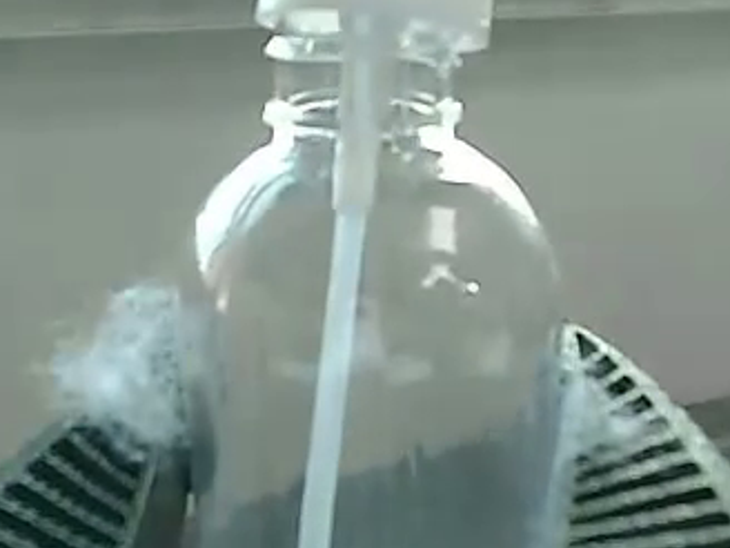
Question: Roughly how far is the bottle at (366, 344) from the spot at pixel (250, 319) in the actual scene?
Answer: 0.5 in

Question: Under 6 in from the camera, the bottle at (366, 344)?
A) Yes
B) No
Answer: A) Yes

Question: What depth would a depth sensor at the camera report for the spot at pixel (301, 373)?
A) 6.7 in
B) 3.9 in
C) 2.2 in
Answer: B) 3.9 in

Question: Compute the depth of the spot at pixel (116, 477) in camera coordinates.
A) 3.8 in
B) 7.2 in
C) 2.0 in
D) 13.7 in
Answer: A) 3.8 in

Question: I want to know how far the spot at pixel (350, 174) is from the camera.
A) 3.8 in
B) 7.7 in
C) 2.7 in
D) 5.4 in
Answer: A) 3.8 in

